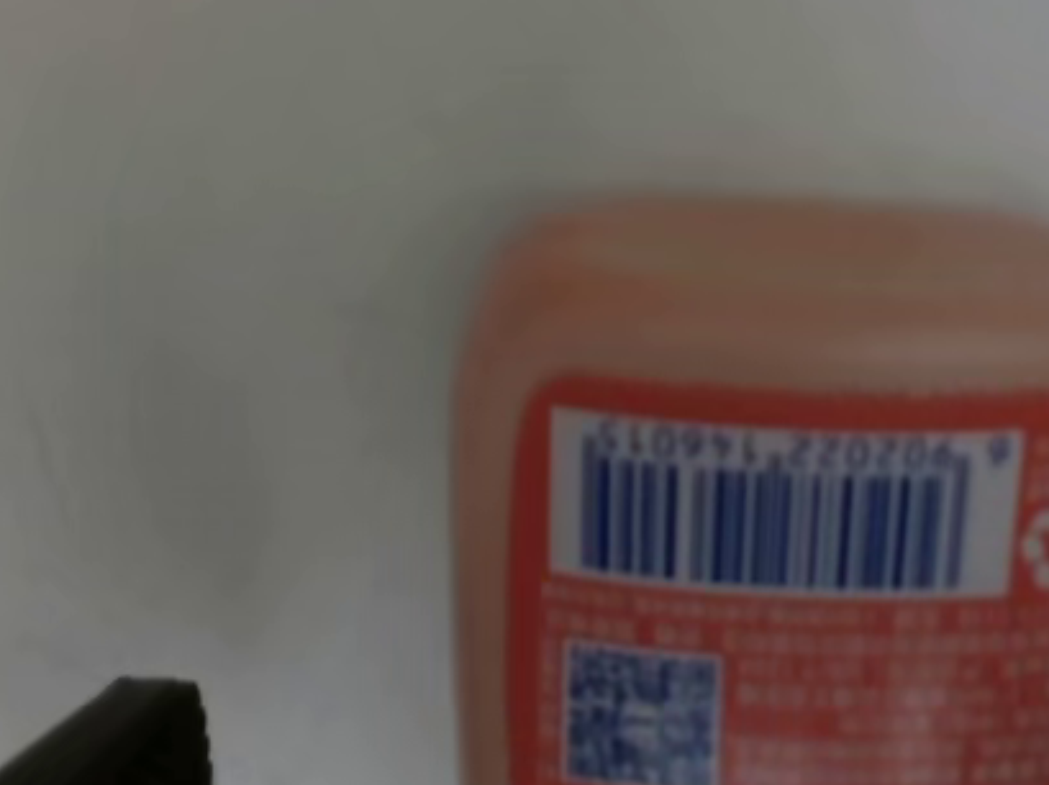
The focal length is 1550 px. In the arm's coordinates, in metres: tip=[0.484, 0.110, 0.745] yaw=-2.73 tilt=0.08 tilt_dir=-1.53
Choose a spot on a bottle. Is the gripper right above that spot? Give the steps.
Bottle: at (832, 568)
Going straight down, the gripper lands at: (720, 725)
Offset right in the picture ~ 0.006 m
Offset up in the picture ~ 0.023 m
Picture right, in the arm's axes = (cos(yaw), sin(yaw)) = (cos(-2.73), sin(-2.73)) = (-0.916, -0.400)
Picture up, in the arm's axes = (-sin(yaw), cos(yaw)) = (0.400, -0.916)
Move = offset right * picture right + offset up * picture up = 0.006 * (-0.916, -0.400) + 0.023 * (0.400, -0.916) = (0.004, -0.023) m
Goal = tip + move = (0.484, 0.110) + (0.004, -0.023) = (0.488, 0.087) m
Length of the move = sqrt(0.004**2 + (-0.023)**2) = 0.023 m
Lined up (within 0.02 m)? 0.023 >= 0.02, so no
